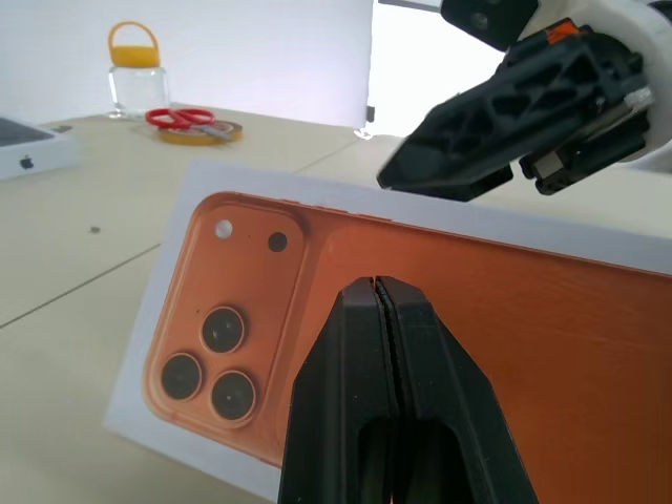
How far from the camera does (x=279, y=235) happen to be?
0.130 meters

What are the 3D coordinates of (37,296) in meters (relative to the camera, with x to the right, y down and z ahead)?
(-0.159, 0.023, 0.217)

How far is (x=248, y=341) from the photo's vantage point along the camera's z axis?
0.413 feet

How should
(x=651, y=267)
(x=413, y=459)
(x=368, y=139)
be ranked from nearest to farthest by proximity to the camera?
1. (x=413, y=459)
2. (x=651, y=267)
3. (x=368, y=139)

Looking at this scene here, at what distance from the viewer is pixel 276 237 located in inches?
5.11

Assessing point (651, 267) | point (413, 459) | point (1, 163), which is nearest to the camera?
point (413, 459)

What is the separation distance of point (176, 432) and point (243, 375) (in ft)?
0.086

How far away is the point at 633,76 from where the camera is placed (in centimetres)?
13.5

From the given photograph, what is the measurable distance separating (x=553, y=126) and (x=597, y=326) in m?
0.067

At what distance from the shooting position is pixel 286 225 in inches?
5.14

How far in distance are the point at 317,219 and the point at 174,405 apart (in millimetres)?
71

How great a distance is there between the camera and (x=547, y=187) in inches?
6.38

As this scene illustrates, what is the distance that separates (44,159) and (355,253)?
40.2 cm

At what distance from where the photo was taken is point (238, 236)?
132 mm

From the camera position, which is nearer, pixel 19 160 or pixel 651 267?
pixel 651 267

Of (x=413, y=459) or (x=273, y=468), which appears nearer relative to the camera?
(x=413, y=459)

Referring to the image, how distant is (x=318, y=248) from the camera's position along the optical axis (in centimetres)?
12.6

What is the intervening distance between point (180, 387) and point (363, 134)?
543 mm

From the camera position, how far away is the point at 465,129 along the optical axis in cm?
13.7

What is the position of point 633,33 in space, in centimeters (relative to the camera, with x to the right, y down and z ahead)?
(9.9, -7.4, 13.7)

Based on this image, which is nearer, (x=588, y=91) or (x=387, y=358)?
(x=387, y=358)

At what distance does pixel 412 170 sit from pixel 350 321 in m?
0.087

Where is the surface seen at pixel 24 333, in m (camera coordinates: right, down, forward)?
(-0.146, 0.038, 0.192)
